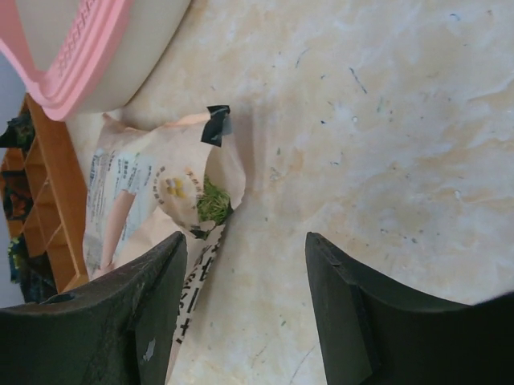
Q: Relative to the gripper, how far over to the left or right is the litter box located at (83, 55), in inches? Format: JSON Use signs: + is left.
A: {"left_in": 6.6}
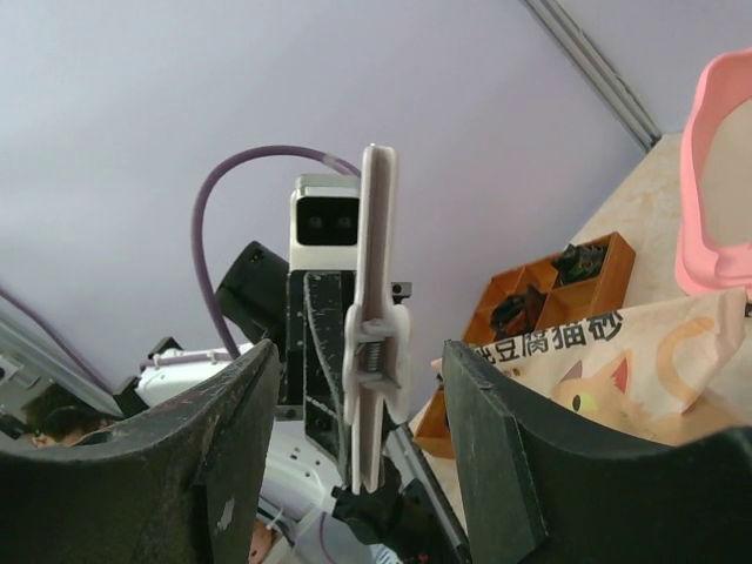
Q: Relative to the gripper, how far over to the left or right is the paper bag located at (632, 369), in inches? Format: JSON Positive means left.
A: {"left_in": -8.1}
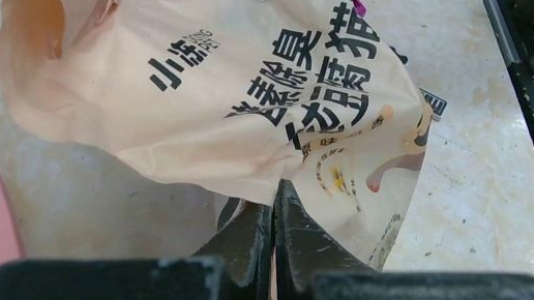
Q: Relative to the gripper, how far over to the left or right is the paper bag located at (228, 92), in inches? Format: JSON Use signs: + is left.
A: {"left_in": 0.7}
